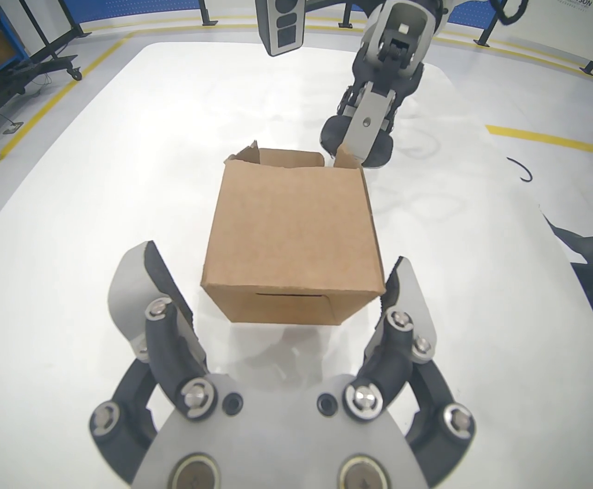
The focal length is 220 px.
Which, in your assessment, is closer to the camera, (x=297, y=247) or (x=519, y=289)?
(x=297, y=247)

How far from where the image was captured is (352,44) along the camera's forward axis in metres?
1.892

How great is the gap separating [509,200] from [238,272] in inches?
12.63

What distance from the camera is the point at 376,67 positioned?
147 millimetres

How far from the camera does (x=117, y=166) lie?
23.7cm

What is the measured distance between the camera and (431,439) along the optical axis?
0.192 feet

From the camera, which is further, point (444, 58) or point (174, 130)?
point (444, 58)

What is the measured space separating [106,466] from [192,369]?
12.7 centimetres

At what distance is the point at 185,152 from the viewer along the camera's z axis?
25.1cm

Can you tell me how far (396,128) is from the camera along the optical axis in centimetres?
29.5

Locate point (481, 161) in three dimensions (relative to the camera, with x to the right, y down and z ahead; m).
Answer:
(0.255, -0.113, 0.271)

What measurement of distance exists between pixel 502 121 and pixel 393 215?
76.48 inches

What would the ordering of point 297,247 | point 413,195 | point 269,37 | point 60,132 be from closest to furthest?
point 297,247, point 269,37, point 413,195, point 60,132

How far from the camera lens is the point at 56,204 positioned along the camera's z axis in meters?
0.208

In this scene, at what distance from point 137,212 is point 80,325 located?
106 millimetres

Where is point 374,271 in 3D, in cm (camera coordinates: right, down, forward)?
(3.9, 1.0, 9.5)

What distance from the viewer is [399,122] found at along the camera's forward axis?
30.4 cm

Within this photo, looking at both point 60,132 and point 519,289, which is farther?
point 60,132

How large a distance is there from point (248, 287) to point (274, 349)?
81 mm

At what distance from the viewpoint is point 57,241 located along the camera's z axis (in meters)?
0.187

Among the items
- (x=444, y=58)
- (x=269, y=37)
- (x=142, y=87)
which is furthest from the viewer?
(x=444, y=58)

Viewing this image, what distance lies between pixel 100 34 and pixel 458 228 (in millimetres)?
3849

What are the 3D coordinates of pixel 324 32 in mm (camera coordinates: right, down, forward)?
(397, -2106, 2039)
